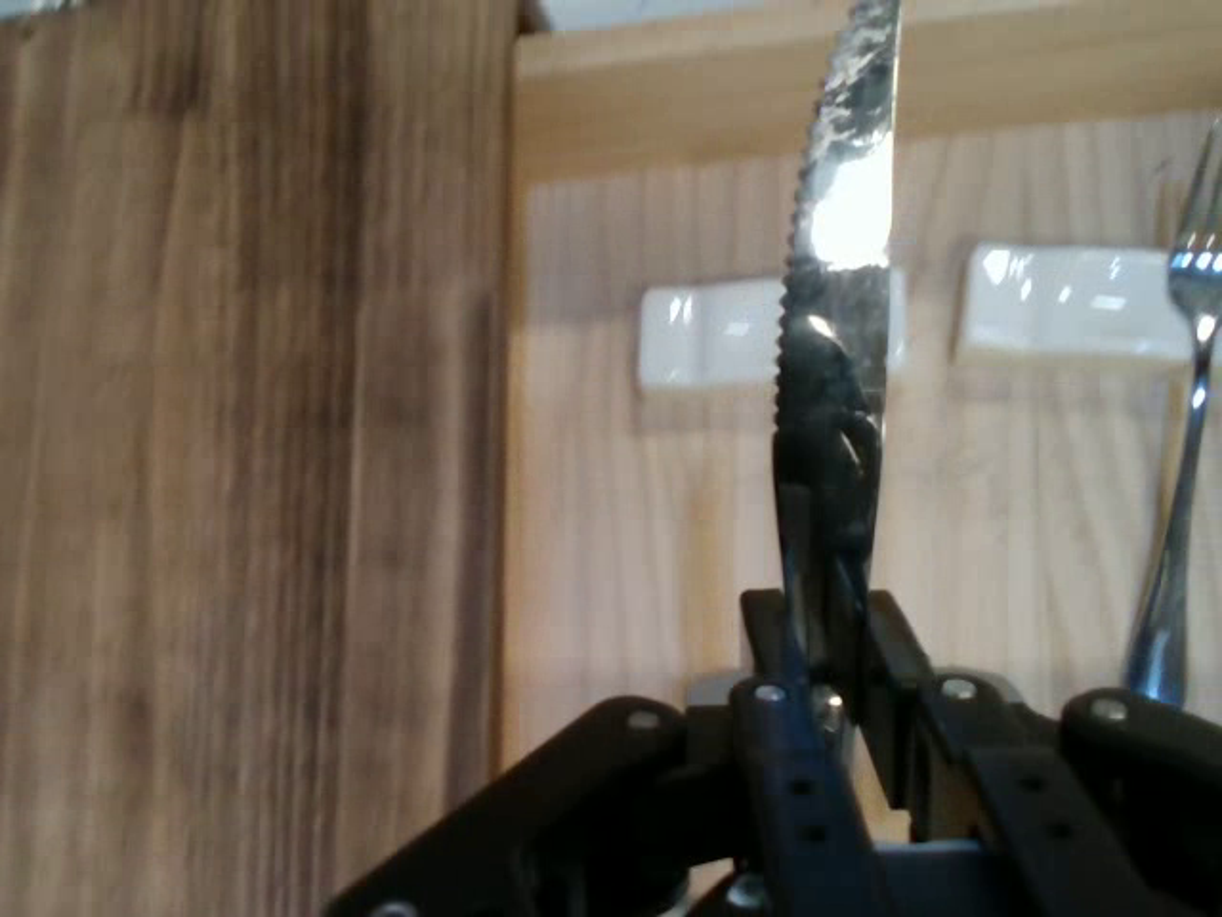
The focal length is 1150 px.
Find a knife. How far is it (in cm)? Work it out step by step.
Position in the image: (837, 277)
Edges: (782, 337), (887, 342)
Size in the image = sqrt((887 - 782)^2 + (342 - 337)^2) = 105 px
Physical size: about 1.5 cm
Distance from the camera = focal length * physical size / size in the image = 1150 * 1.5 / 105 = 16.4 cm
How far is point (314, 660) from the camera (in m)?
0.377
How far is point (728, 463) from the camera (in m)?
0.470
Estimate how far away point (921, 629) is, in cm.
44.4
